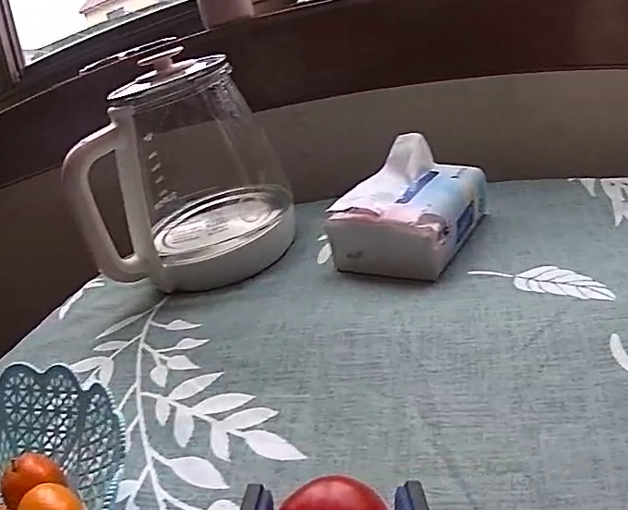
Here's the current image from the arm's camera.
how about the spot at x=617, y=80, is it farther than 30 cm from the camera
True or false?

true

